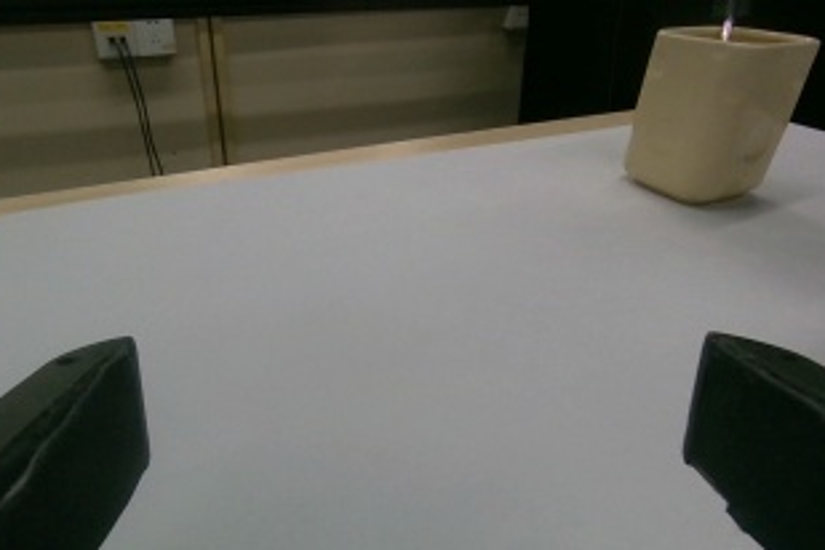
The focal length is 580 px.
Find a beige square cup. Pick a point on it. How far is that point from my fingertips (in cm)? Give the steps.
Where the fingertips would meet: pixel (407, 359), depth ≈ 11.4 cm
Beige square cup: pixel (722, 89), depth ≈ 37.7 cm
Forward = object depth − fingertip depth = 37.7 − 11.4 = 26.3 cm
Right of the fingertips ≈ 22.8 cm
Down from the fingertips ≈ -15.9 cm
Total distance = √(forward² + right² + down²) = √(26.3² + 22.8² + (-15.9)²) = 38.3 cm
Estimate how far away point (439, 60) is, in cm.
169.0
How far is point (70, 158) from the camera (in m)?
1.36
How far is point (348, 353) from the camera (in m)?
0.28
